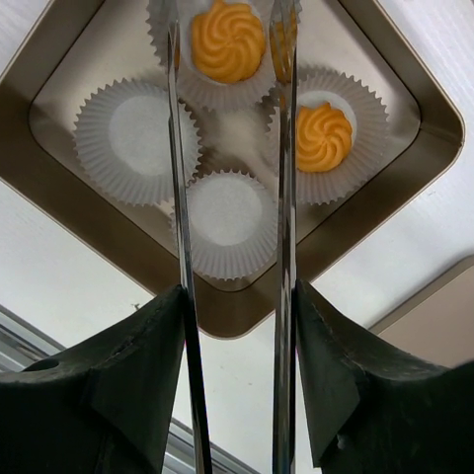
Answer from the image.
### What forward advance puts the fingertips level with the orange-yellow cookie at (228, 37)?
5 inches

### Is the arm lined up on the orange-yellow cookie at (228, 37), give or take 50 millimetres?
yes

